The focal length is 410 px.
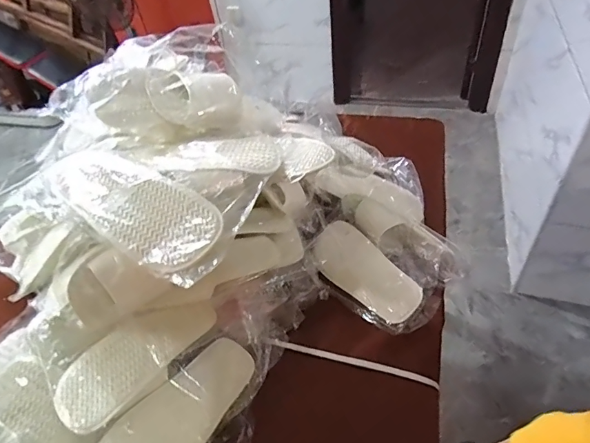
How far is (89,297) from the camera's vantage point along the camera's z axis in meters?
0.53

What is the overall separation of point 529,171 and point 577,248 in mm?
326

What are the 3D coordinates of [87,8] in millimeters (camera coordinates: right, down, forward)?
(-1031, -1058, 2039)

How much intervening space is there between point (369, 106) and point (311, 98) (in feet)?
1.28

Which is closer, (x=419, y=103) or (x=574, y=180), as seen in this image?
(x=574, y=180)

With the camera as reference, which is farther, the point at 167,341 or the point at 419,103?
the point at 419,103

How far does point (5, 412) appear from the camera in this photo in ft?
1.67

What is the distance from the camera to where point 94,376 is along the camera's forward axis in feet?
1.77

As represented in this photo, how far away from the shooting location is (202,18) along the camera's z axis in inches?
97.26

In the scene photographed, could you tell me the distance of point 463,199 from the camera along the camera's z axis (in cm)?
201.4

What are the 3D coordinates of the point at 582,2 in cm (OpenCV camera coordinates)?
(85.9, -65.5, 121.2)

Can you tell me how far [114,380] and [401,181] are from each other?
0.65m

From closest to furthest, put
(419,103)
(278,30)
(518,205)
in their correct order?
(518,205) → (278,30) → (419,103)

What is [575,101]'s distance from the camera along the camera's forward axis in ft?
3.72

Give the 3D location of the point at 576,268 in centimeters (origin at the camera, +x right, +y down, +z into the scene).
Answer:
(97.6, 16.1, 140.4)

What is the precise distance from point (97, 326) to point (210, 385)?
0.17 m

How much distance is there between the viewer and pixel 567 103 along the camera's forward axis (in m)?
1.20

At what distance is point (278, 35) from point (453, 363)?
1.98 m

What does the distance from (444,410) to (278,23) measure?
2112 millimetres

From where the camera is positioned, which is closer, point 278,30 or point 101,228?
point 101,228

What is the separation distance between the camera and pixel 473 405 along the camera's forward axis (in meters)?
1.30

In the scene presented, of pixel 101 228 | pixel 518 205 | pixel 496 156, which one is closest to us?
pixel 101 228

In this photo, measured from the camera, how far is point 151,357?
565mm
